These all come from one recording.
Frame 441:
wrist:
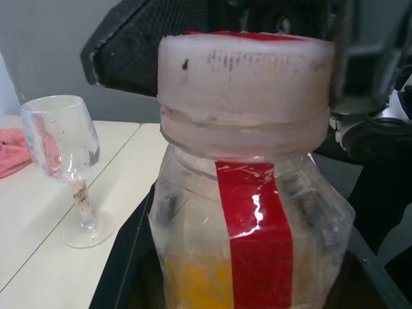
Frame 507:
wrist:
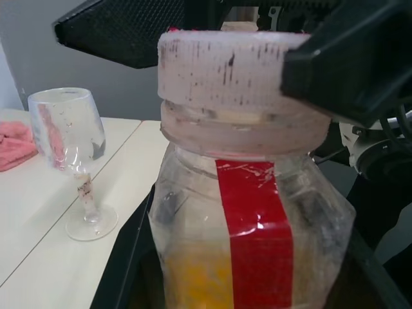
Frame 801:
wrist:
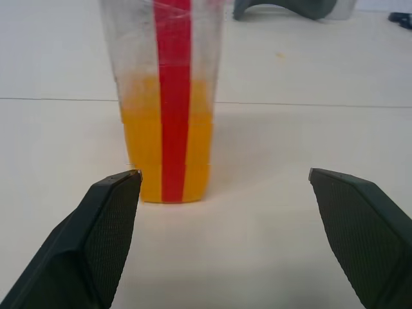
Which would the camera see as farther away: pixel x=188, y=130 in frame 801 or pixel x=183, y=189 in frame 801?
Pixel x=183, y=189 in frame 801.
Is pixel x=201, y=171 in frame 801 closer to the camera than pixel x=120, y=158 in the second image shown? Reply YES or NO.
YES.
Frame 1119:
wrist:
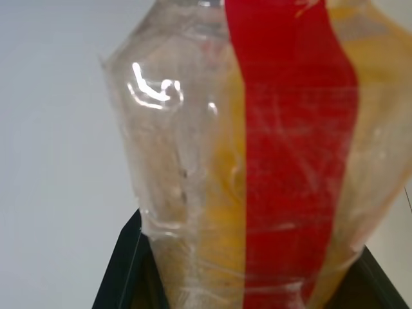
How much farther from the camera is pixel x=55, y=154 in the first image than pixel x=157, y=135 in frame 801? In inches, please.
4.8 inches.
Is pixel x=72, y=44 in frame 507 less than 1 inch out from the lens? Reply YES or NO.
NO.
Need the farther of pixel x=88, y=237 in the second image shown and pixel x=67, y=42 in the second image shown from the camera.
Pixel x=88, y=237 in the second image shown.
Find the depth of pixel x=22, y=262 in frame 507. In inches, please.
Approximately 11.0 inches.
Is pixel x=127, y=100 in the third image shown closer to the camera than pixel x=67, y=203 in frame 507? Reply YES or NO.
YES.
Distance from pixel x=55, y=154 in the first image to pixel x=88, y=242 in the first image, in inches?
Approximately 5.1 inches.
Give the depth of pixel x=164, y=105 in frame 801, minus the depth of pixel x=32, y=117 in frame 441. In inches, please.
-4.4 inches.
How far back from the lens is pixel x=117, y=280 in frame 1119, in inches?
Approximately 2.3 inches.
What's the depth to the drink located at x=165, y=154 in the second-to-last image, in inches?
Approximately 5.1 inches.
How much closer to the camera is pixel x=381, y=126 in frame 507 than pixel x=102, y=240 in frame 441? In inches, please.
3.8 inches.
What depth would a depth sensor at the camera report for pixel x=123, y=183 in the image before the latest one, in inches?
Approximately 3.2 inches.
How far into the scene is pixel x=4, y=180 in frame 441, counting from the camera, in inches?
Approximately 16.9 inches.
